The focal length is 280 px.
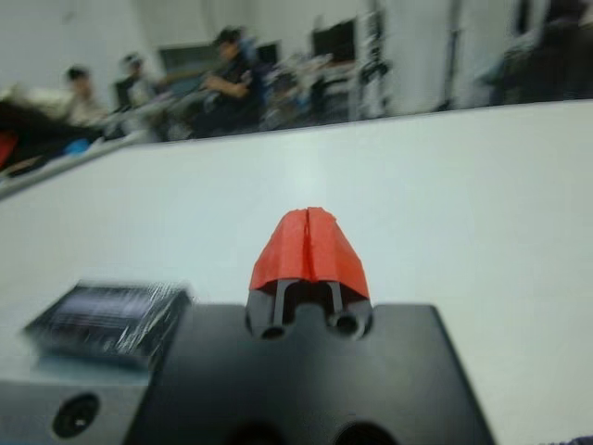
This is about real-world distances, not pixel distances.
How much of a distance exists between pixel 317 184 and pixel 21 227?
1.612 feet

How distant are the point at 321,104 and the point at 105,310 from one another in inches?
160.92

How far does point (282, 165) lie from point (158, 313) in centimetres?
35.9

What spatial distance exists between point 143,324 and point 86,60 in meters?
3.977

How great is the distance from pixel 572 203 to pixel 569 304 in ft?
0.482

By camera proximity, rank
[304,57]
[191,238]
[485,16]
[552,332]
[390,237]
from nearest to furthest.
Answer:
1. [552,332]
2. [390,237]
3. [191,238]
4. [485,16]
5. [304,57]

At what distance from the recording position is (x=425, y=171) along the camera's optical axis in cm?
36.2

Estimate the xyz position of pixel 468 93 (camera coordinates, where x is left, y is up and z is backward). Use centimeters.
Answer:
(-175.4, 158.4, -296.1)

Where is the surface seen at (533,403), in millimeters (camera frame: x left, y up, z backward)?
(-102, -73, -121)

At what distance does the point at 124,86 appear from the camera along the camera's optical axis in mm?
2771

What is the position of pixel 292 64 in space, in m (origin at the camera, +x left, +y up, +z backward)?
(0.173, 2.306, -3.622)

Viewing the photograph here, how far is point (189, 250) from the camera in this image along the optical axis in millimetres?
293

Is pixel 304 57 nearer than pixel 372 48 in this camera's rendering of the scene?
No

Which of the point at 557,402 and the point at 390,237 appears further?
the point at 390,237

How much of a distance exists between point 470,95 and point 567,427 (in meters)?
3.694

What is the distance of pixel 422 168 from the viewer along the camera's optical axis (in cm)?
37.3

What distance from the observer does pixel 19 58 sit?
2302mm

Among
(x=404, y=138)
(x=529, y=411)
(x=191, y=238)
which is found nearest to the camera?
(x=529, y=411)

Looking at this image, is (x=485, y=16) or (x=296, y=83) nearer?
(x=485, y=16)

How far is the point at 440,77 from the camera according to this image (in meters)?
3.088

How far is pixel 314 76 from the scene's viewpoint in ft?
11.735

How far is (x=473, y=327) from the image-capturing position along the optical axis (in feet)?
0.527

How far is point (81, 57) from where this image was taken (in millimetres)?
2795
